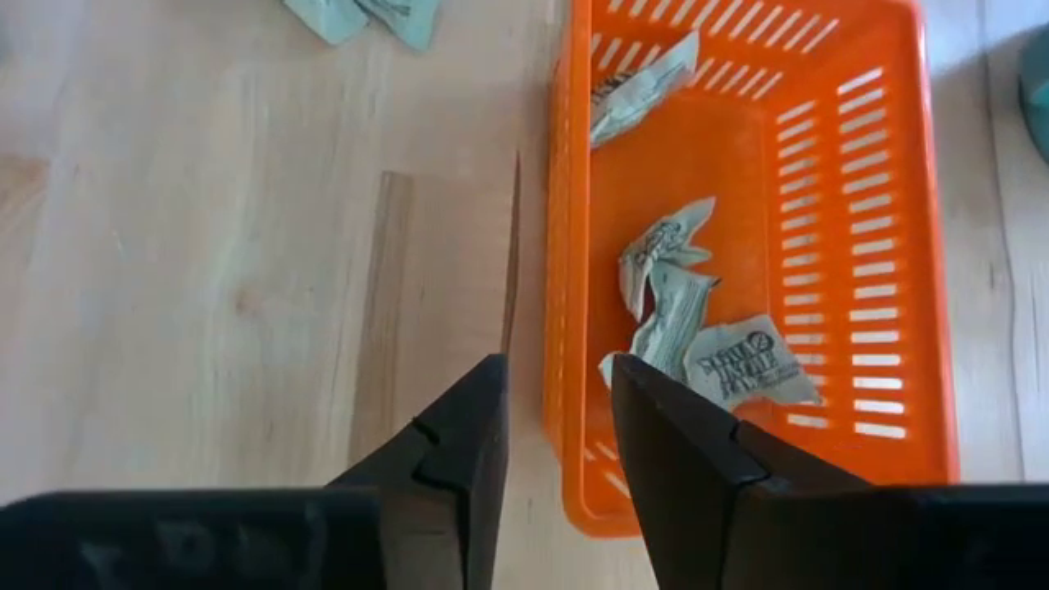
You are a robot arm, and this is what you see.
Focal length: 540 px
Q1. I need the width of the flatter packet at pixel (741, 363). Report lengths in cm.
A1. 2.7

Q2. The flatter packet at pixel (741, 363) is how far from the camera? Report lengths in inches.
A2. 6.9

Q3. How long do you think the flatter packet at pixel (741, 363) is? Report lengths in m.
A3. 0.038

